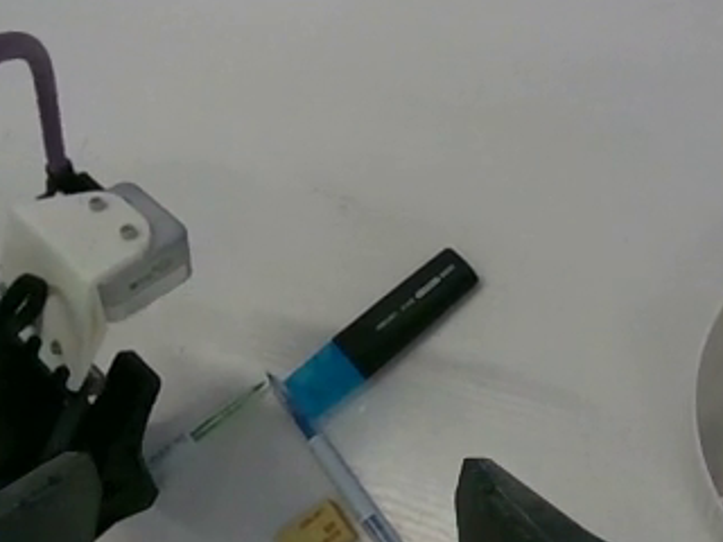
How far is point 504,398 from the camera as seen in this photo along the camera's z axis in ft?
1.335

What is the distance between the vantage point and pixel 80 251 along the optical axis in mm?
300

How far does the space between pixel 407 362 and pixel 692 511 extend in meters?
0.142

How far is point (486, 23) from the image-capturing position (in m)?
0.494

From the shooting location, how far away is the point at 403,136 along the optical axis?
0.480 meters

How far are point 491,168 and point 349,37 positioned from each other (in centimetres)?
12.5

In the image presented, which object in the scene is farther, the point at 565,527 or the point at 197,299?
the point at 197,299

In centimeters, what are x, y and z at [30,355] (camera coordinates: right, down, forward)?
(-12.2, 3.1, 31.9)

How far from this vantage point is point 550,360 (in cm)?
40.8

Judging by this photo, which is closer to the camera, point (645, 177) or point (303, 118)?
point (645, 177)

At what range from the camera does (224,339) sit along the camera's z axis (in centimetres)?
46.2

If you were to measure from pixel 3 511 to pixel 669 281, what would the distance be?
0.352 metres

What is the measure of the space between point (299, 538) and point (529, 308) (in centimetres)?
15.1

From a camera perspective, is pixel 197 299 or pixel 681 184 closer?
pixel 681 184

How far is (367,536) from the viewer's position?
1.307ft

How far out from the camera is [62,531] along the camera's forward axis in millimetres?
124

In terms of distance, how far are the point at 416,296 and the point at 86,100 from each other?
10.58 inches

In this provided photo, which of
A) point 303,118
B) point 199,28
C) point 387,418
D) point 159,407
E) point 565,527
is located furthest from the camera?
point 199,28

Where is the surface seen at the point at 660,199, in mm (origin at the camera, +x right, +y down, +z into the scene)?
(138, -32, 425)

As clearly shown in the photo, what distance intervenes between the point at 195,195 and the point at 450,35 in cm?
16.5

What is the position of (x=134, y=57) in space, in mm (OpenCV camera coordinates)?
(-143, -133, 563)

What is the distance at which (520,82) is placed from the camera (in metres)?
0.473

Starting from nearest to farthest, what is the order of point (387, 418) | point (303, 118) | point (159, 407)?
point (387, 418) < point (159, 407) < point (303, 118)
